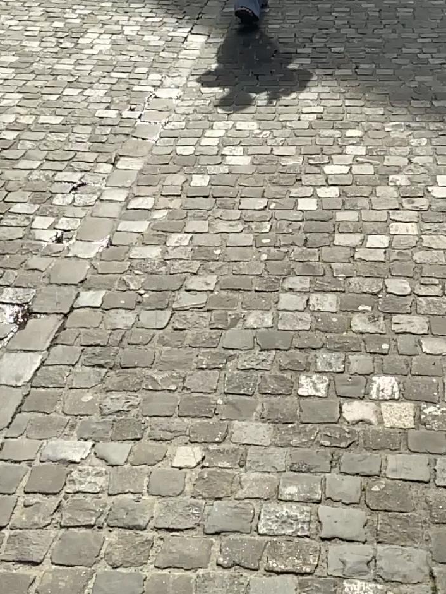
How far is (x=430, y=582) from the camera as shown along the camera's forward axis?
6.62 feet

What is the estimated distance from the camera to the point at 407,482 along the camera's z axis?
2281mm

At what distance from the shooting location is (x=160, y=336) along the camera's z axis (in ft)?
9.45

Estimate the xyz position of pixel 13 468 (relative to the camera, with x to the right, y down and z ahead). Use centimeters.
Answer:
(-48, 39, 238)

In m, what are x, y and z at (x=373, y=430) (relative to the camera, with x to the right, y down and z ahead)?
(0.36, 0.32, 2.46)

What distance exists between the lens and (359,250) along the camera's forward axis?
3295mm

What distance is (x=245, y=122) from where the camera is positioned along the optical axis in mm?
4360

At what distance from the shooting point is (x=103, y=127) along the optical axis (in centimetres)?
437

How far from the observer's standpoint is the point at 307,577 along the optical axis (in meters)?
2.04

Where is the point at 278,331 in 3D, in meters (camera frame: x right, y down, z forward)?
(0.16, 0.10, 2.88)

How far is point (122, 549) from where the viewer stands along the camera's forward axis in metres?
2.14

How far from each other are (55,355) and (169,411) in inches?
16.8

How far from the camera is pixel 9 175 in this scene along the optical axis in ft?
12.8
